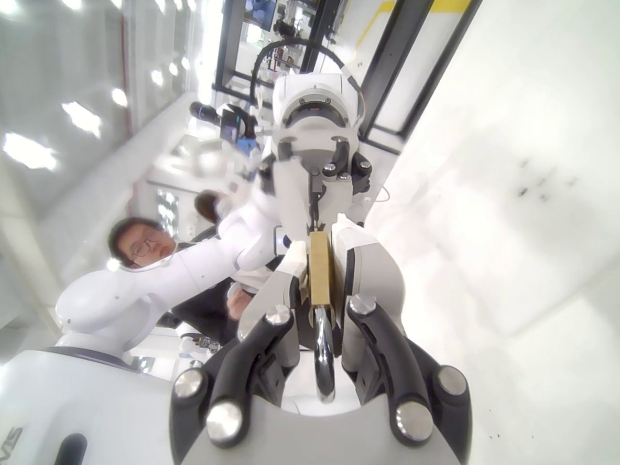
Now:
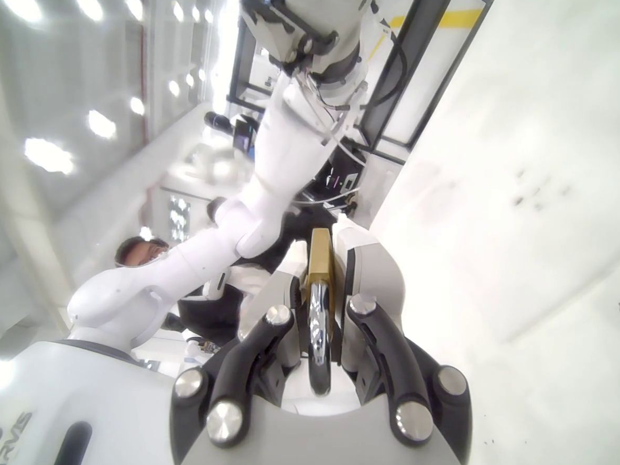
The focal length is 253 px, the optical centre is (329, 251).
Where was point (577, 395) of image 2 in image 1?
[584, 390]
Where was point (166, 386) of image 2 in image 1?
[165, 390]
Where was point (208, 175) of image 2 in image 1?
[195, 167]
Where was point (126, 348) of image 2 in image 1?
[119, 353]
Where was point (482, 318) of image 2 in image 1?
[485, 312]
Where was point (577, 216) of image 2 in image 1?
[583, 209]
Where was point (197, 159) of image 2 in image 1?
[184, 151]
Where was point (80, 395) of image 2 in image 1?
[74, 405]
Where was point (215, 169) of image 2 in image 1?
[202, 160]
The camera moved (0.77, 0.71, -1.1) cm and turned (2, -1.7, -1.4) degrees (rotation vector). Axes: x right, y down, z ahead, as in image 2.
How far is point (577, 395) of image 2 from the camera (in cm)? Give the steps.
Same point in image 1: (584, 390)
Lens distortion: too large to triangulate
Estimated depth ≈ 18.6 cm
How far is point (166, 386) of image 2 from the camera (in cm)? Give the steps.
Same point in image 1: (165, 390)
Lens distortion: too large to triangulate
Estimated depth ≈ 32.6 cm
